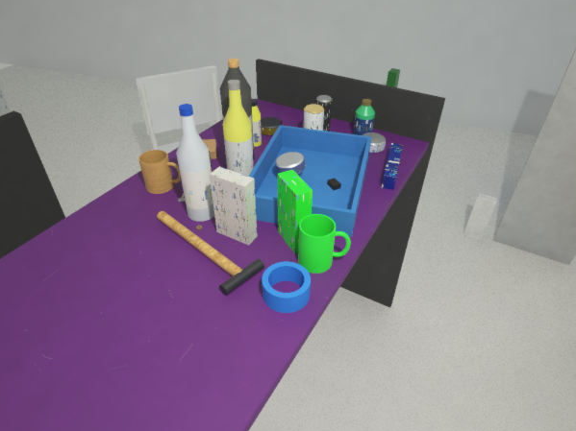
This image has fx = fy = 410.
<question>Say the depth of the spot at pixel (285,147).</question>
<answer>That's 139 cm.</answer>
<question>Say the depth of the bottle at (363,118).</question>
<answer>That's 138 cm.</answer>
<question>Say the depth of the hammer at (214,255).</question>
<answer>That's 95 cm.</answer>
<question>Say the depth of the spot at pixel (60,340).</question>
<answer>That's 80 cm.</answer>
